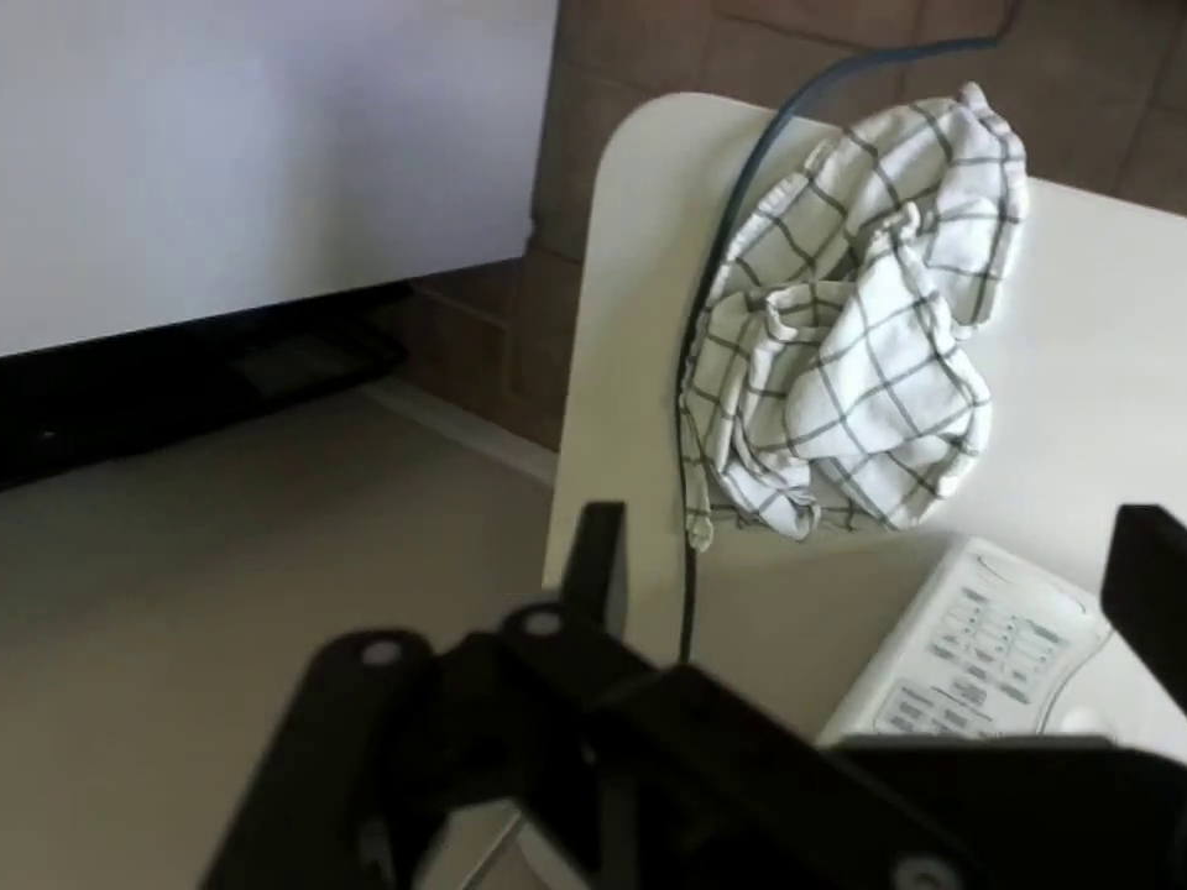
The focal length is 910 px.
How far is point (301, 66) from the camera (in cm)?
110.1
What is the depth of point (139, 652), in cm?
119.5
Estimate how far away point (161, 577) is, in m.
1.32
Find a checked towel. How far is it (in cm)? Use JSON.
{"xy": [836, 412], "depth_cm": 55.9}
